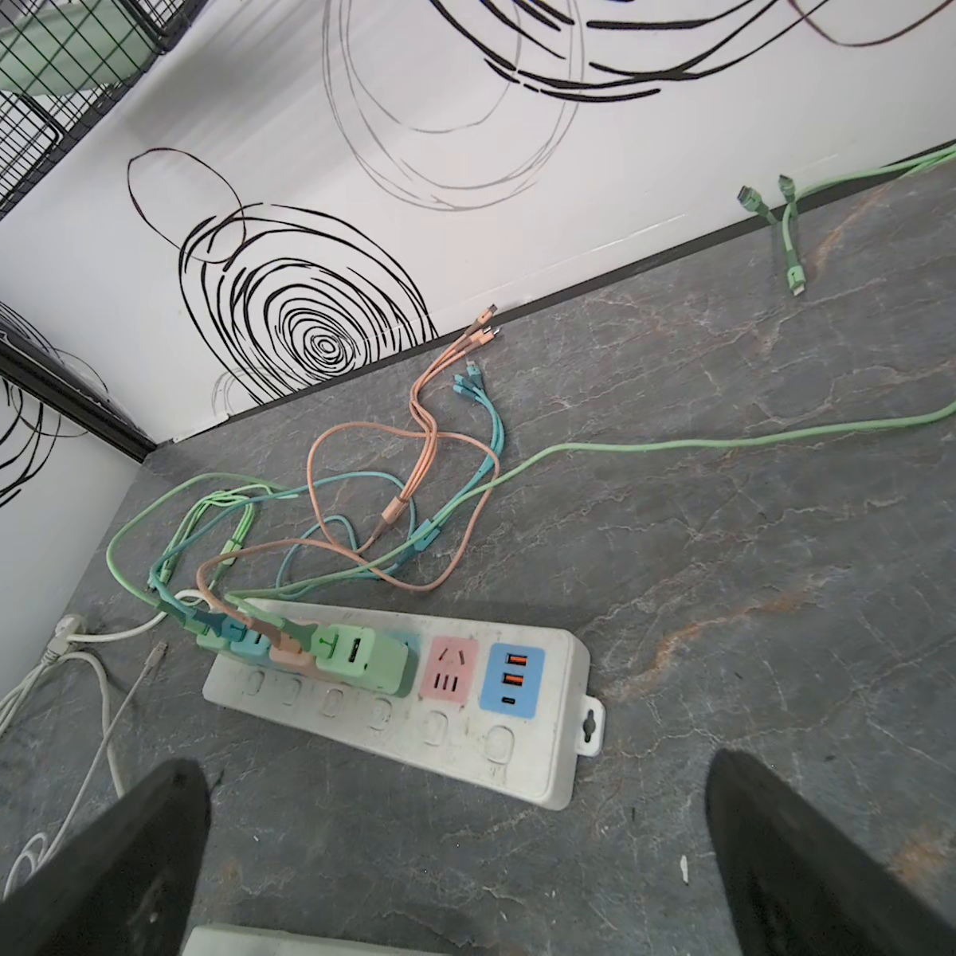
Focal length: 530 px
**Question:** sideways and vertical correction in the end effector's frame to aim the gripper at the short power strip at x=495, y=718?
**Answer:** Move the gripper 24 mm right and 146 mm down.

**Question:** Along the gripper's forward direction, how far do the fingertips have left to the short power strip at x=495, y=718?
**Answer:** Still 135 mm.

